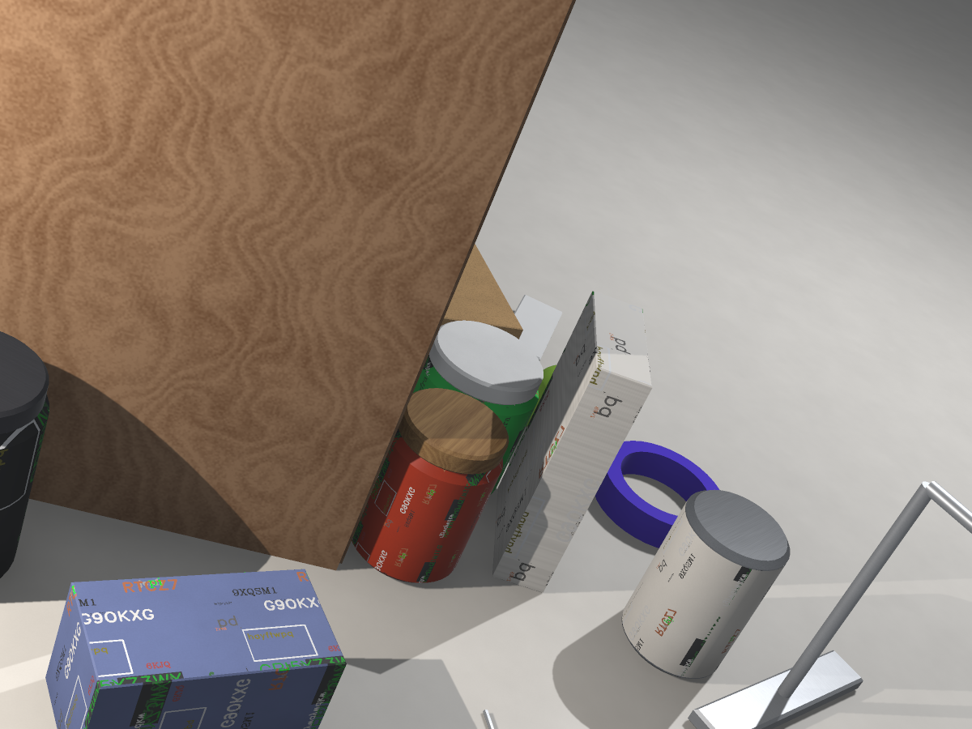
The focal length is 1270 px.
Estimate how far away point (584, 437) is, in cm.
80.2
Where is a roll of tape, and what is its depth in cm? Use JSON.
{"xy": [658, 469], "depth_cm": 103.4}
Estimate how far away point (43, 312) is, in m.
0.697
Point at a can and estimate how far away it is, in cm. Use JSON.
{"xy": [705, 583], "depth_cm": 80.6}
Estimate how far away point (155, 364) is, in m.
0.720
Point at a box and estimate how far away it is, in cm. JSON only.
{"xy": [571, 441], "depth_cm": 80.3}
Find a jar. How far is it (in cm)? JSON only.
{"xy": [432, 486], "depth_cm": 78.0}
